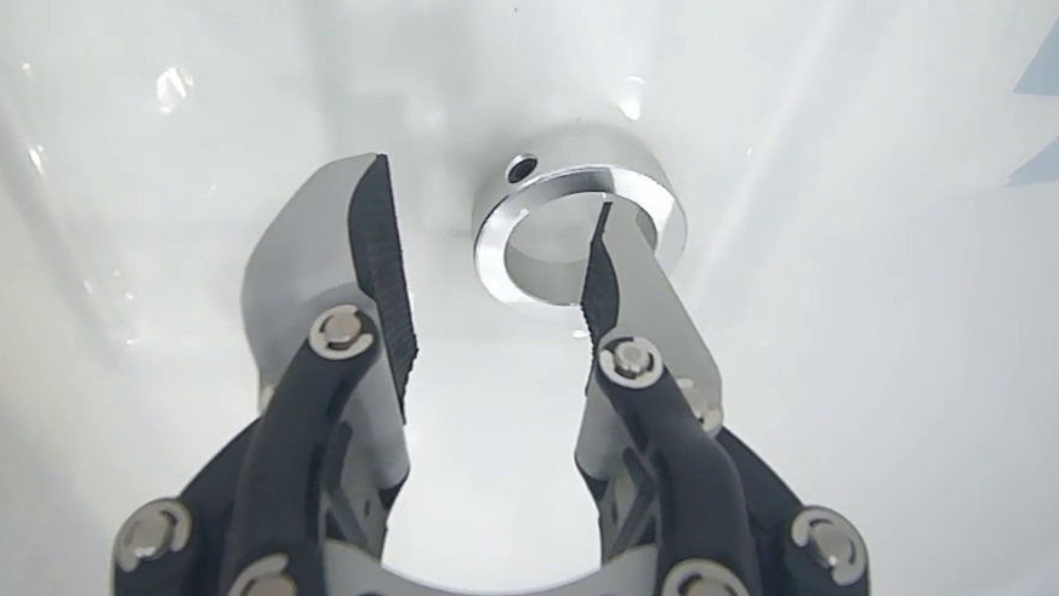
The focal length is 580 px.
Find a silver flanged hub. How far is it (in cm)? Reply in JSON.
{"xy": [567, 164], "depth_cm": 12.3}
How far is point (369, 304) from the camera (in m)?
0.096
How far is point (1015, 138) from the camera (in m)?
0.147
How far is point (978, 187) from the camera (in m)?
0.157
